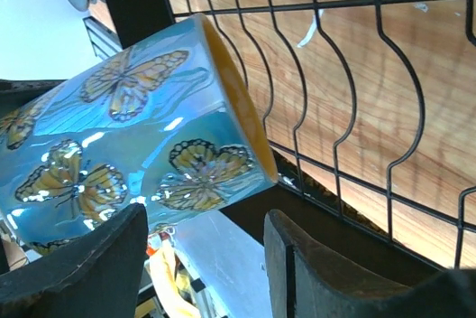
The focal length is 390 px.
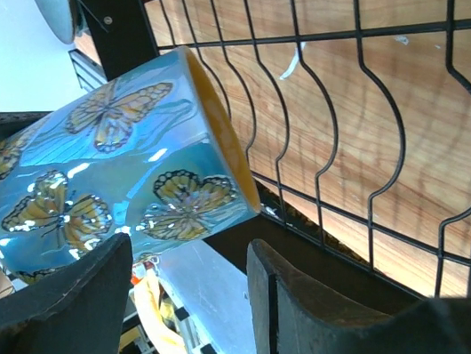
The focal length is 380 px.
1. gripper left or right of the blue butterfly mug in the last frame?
right
